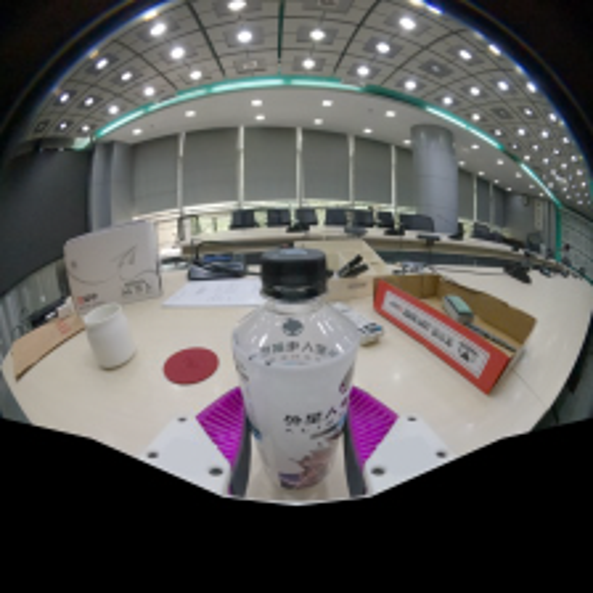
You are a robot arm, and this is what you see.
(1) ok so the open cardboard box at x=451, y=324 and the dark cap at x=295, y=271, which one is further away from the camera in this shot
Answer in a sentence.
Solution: Checking the open cardboard box at x=451, y=324 against the dark cap at x=295, y=271, the farther from the camera turns out to be the open cardboard box.
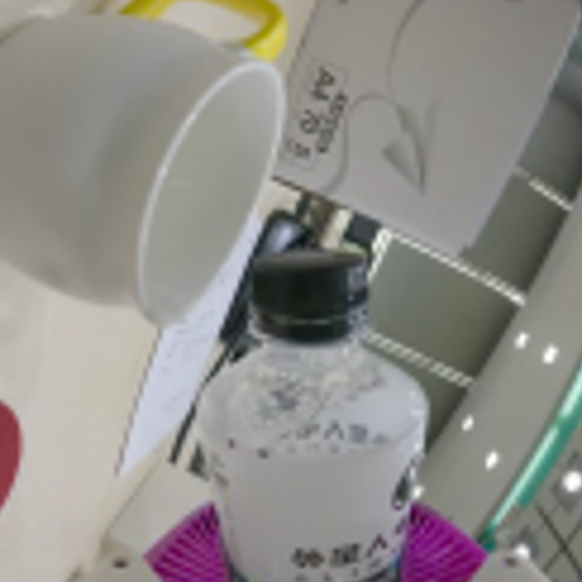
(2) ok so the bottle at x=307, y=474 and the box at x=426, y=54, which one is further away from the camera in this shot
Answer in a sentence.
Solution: Checking the bottle at x=307, y=474 against the box at x=426, y=54, the farther from the camera turns out to be the box.
